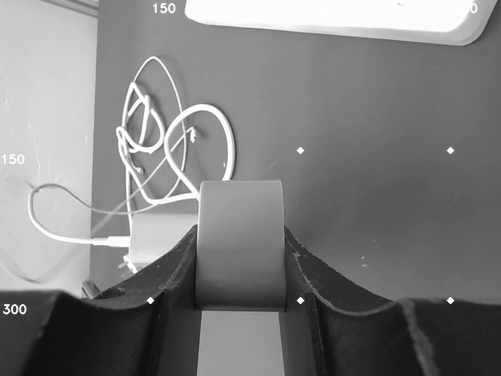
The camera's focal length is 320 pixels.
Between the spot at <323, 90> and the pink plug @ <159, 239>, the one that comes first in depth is the pink plug @ <159, 239>.
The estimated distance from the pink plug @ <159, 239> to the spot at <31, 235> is 80 cm.
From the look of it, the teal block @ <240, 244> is 11 cm from the camera.
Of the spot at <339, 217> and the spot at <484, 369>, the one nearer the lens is the spot at <484, 369>.
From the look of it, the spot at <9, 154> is 74 cm from the camera.
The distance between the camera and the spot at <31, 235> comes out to 79 cm.
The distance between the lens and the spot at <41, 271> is 80 cm.
